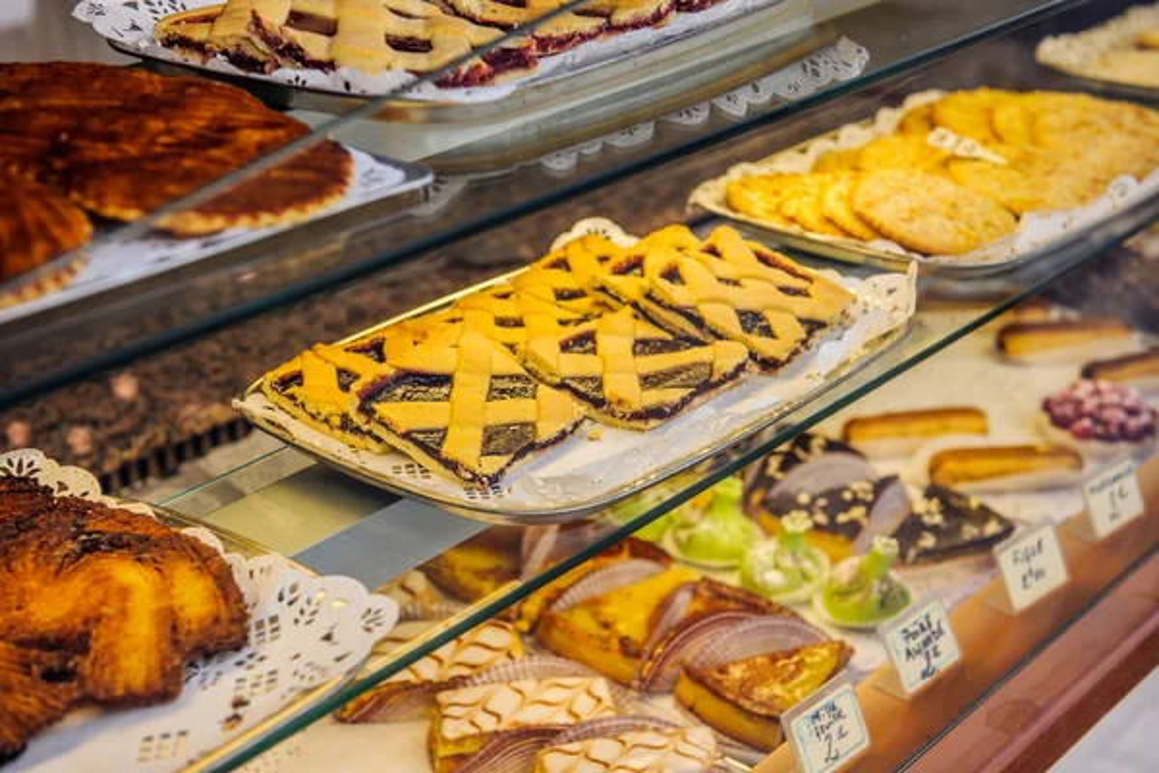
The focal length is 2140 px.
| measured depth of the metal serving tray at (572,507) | 1.2 metres |
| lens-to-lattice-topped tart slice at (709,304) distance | 1.3 metres |
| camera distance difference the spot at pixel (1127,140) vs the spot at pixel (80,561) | 0.6 metres |
